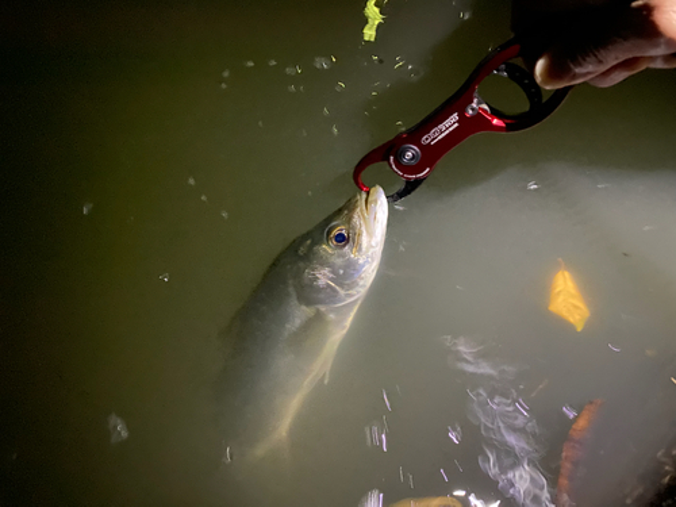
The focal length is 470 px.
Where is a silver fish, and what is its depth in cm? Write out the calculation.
Pixel: (298, 325)
Edge pixels: (225, 460), (376, 187)
Size in pixels = √((376 - 225)² + (460 - 187)²) = 312 px
Actual size ≈ 31.0 cm
Depth = focal length · actual size / size in pixels = 470 · 31.0 / 312 = 46.7 cm
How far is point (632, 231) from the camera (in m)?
0.51
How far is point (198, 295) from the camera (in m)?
0.51
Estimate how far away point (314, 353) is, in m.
0.47
